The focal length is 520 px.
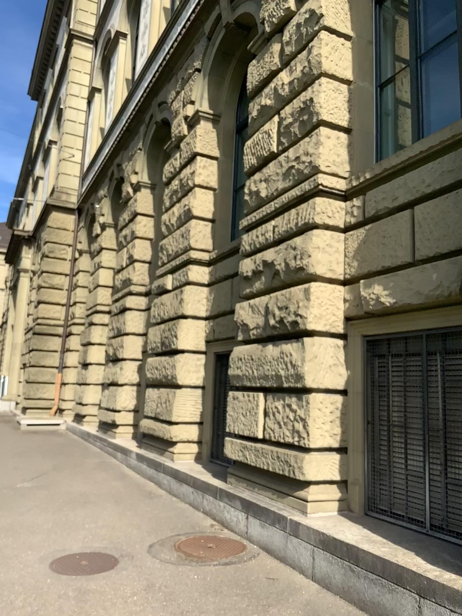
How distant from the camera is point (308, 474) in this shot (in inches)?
177

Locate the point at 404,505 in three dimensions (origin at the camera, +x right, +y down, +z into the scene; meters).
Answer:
(1.41, 1.66, 4.20)

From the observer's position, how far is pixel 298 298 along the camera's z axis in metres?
4.88

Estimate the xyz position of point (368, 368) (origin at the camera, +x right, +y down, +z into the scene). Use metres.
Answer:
(1.24, 0.60, 4.65)

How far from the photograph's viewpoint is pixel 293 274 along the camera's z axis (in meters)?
4.95

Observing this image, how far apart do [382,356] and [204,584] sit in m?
2.33

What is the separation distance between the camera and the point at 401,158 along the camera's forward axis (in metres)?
4.29

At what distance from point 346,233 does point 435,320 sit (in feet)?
4.23

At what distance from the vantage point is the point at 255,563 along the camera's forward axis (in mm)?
4152

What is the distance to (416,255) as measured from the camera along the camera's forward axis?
4.06m

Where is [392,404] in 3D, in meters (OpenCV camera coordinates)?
(1.38, 0.88, 4.40)

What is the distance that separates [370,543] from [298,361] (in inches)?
64.7

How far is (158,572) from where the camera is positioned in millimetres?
3875

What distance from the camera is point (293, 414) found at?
4.72 metres

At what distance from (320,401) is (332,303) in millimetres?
903

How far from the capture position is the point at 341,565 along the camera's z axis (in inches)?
143
